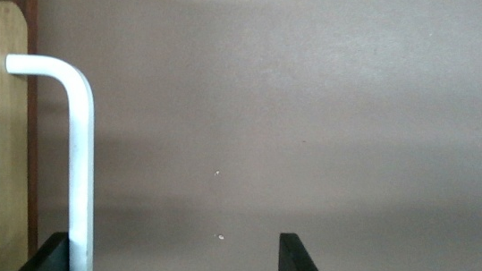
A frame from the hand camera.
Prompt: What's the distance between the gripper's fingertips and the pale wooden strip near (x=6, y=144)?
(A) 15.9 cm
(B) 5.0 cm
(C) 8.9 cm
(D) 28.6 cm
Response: C

